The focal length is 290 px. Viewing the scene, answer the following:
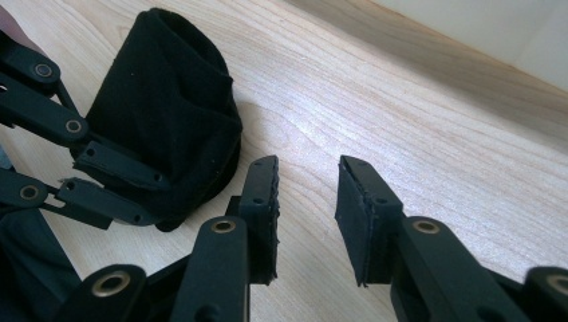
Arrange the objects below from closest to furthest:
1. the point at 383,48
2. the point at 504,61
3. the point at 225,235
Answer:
1. the point at 225,235
2. the point at 504,61
3. the point at 383,48

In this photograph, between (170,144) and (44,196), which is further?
(170,144)

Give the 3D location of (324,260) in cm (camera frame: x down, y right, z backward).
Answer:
(4.4, 1.8, -12.7)

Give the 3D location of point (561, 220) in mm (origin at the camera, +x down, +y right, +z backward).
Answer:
(22, 102, -106)

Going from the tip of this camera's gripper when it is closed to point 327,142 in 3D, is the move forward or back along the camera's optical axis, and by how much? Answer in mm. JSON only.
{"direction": "forward", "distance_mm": 31}

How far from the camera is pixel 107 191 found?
11.2 centimetres

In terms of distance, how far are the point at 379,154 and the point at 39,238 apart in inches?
11.54

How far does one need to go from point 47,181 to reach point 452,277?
0.775 ft

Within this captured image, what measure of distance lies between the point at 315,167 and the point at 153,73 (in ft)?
0.272

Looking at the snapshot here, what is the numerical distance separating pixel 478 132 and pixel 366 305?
8.7cm

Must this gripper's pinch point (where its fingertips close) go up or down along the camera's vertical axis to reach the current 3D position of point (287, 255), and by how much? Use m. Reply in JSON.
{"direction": "down", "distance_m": 0.037}

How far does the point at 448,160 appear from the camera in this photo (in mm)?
124

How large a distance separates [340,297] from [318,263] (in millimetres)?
16

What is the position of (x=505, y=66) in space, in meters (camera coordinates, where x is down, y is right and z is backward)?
(-0.042, 0.099, -0.129)

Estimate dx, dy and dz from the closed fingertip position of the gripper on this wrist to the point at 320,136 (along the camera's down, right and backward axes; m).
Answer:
(-0.019, 0.010, -0.033)

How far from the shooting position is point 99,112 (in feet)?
0.435

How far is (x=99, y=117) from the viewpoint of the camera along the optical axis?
0.437 ft

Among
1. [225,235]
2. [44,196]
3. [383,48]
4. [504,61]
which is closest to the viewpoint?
[225,235]

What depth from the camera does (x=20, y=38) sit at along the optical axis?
0.110m

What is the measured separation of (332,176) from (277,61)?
76mm

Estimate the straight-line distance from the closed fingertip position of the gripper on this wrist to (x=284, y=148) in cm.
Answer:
4.0

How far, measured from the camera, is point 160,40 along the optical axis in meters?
0.109

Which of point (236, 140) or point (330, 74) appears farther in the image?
point (330, 74)

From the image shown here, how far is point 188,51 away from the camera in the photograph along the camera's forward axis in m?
0.112

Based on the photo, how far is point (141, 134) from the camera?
0.131 meters

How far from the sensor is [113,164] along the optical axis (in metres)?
0.118
